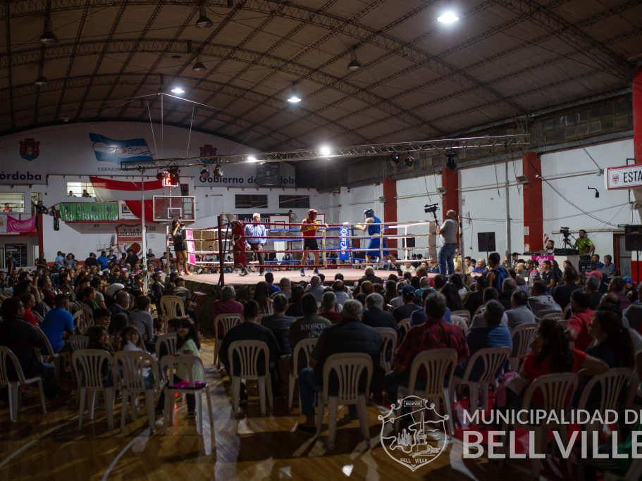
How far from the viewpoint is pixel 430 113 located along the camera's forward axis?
1854 cm

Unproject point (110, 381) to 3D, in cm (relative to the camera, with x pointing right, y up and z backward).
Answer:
(-182, -122, -450)

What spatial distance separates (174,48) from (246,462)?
15121 millimetres

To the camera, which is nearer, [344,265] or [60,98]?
[344,265]

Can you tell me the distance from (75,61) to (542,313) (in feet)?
52.4

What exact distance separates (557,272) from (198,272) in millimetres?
8802

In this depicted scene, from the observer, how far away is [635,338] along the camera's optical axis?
11.6ft

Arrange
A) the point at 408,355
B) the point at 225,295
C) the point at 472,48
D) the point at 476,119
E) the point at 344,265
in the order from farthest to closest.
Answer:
the point at 476,119 > the point at 472,48 > the point at 344,265 > the point at 225,295 > the point at 408,355

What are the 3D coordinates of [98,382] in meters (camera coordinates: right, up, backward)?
(-1.93, -1.23, -4.50)

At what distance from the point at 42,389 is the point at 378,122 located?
17.1 meters

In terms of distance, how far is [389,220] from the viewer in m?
24.0

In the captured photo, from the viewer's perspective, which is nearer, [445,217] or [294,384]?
[294,384]

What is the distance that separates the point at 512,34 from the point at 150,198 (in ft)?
55.7

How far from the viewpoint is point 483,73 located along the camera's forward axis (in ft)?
50.2

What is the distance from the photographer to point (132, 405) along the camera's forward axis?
470 cm

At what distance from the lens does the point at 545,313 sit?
5.86 metres

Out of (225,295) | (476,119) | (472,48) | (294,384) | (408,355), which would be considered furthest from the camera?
(476,119)

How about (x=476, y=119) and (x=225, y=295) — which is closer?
(x=225, y=295)

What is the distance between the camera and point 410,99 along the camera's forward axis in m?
17.9

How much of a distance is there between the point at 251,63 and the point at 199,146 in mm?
9553

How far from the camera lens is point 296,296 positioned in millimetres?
6425

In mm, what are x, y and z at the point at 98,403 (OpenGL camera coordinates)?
(-2250, -1651, -5251)

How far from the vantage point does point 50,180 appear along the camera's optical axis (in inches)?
922
